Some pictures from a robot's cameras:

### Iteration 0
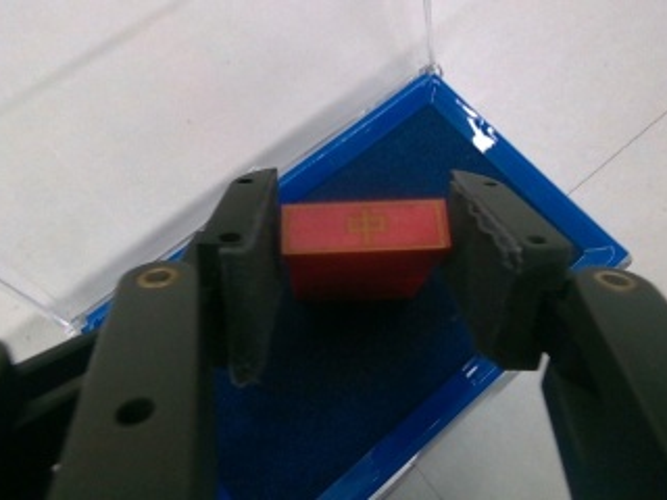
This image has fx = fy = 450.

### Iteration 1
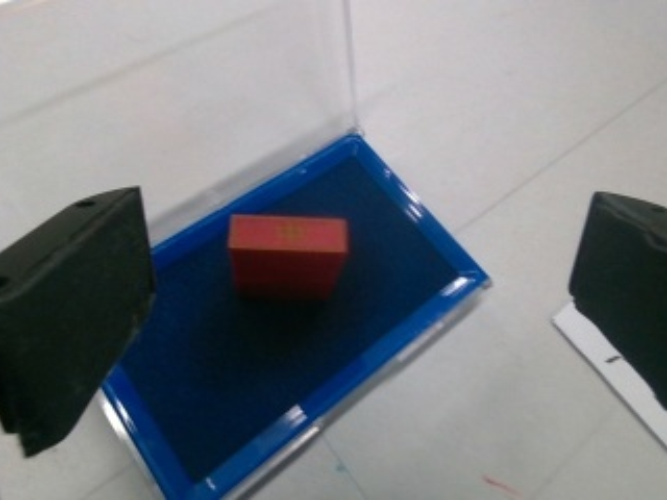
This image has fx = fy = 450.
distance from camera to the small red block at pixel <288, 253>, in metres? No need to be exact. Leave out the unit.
0.13

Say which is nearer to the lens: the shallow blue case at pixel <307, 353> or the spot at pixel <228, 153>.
shallow blue case at pixel <307, 353>

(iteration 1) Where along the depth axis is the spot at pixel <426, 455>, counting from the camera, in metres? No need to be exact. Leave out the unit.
0.16

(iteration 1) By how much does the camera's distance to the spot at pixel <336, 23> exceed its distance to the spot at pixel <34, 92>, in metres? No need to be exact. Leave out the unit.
0.04

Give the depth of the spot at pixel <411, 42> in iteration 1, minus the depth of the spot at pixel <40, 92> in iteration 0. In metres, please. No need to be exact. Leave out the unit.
0.08

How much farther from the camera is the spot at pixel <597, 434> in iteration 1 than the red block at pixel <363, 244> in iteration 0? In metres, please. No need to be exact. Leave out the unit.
0.07

